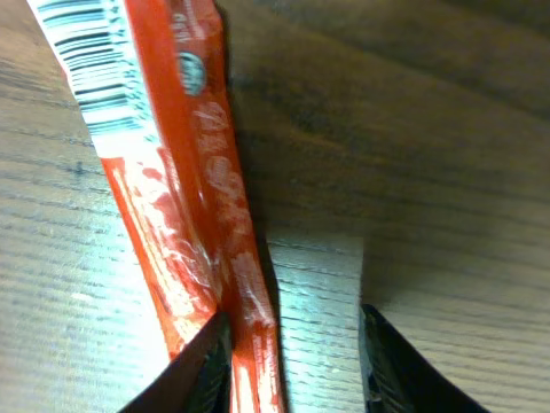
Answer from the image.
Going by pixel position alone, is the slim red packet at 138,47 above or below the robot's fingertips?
above
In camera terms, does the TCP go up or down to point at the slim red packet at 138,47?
up
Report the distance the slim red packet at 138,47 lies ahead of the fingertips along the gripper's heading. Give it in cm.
0.7 centimeters
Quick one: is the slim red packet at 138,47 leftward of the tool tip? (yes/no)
yes
